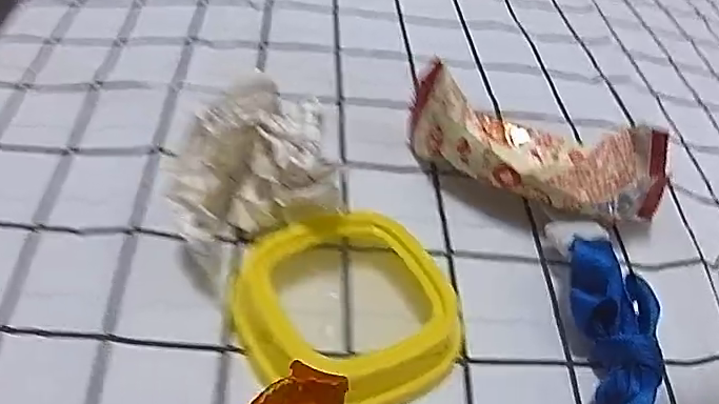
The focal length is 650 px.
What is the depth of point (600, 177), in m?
0.229
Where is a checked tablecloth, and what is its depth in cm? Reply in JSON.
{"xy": [37, 368], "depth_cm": 19.2}
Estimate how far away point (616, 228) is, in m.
0.249
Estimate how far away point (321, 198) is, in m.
0.209
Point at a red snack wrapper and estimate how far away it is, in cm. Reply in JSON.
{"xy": [542, 163], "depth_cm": 23.3}
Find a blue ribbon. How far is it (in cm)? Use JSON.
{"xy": [616, 342], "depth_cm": 19.2}
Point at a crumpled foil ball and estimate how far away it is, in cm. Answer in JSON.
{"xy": [253, 174], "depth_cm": 21.2}
